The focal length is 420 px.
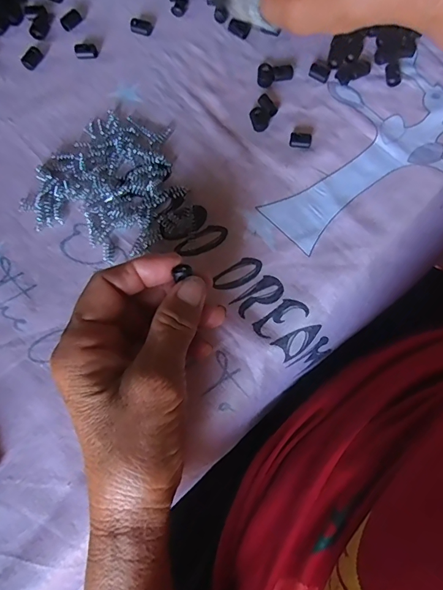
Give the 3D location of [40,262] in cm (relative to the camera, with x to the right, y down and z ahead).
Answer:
(-11.9, -2.1, 27.9)

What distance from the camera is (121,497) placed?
0.180 metres

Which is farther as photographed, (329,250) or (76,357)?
(329,250)

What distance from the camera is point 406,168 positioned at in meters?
0.293

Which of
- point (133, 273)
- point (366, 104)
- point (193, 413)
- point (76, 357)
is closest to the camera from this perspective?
point (76, 357)

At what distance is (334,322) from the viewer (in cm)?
27.4

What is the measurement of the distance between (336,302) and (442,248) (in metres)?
0.110

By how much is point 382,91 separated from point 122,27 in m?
0.205

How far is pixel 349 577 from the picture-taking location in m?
0.166

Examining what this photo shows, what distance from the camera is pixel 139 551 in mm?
181

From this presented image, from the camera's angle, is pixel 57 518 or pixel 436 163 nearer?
pixel 57 518

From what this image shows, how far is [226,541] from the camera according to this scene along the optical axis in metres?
0.245

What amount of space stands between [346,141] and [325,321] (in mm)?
133

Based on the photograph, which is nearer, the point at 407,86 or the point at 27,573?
the point at 27,573

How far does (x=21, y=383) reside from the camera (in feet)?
0.842

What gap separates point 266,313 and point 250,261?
0.037 m

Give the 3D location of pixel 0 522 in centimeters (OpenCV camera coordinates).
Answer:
(-12.4, 12.8, 23.6)

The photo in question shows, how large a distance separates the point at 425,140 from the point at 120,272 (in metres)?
0.238

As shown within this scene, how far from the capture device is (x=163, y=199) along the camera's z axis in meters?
0.284

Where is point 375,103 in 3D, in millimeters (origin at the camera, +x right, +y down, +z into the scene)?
(114, -142, 308)

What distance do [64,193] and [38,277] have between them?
6.0cm

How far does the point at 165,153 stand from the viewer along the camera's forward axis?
0.297m

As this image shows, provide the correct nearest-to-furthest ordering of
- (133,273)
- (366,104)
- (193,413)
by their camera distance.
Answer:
(133,273)
(193,413)
(366,104)
